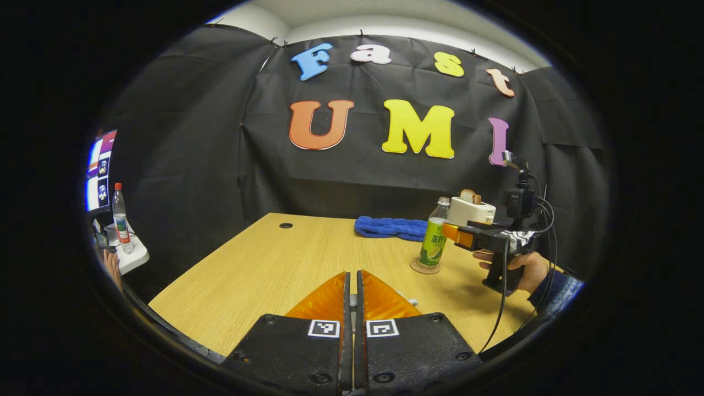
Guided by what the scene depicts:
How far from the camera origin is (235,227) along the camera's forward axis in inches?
28.29

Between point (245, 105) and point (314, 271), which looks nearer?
point (314, 271)

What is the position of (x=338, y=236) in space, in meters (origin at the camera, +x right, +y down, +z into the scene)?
(-0.044, 0.134, 0.574)

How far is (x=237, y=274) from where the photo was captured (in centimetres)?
29.3

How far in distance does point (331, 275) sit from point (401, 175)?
53.5 cm

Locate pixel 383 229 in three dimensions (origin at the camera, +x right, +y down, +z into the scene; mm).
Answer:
(108, 110, 590)

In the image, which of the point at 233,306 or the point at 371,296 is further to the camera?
the point at 233,306

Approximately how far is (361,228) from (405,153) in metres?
0.41

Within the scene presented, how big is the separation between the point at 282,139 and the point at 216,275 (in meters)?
0.69

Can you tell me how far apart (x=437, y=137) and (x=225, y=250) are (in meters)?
0.92

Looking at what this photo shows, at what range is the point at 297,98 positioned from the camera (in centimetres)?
71.7

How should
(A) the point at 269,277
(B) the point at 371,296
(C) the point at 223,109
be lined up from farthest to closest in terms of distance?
(C) the point at 223,109, (A) the point at 269,277, (B) the point at 371,296

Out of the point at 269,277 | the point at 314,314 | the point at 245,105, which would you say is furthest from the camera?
the point at 245,105

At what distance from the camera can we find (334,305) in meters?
0.09

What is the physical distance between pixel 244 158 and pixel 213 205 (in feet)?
0.99

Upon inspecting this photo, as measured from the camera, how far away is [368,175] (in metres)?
0.72

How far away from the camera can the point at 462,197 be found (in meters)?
0.63

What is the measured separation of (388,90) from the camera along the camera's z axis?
66.6cm

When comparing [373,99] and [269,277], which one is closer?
[269,277]

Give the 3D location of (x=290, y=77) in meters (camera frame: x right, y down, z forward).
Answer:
(-0.339, -0.779, 0.698)

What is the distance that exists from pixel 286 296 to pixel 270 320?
0.25 meters

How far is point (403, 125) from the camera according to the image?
26.84 inches

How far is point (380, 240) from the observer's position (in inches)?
22.06
